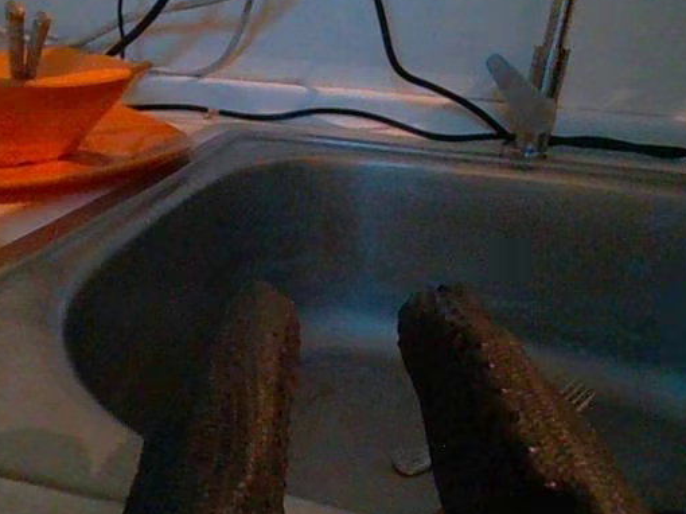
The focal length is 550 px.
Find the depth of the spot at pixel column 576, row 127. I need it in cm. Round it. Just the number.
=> 49
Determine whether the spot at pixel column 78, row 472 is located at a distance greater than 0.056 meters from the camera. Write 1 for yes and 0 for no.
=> 1
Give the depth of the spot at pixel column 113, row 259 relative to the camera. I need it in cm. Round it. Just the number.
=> 23
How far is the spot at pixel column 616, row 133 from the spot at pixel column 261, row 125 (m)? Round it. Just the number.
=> 0.31
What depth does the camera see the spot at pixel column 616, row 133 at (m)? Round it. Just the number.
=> 0.48
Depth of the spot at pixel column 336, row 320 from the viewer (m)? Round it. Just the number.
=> 0.44
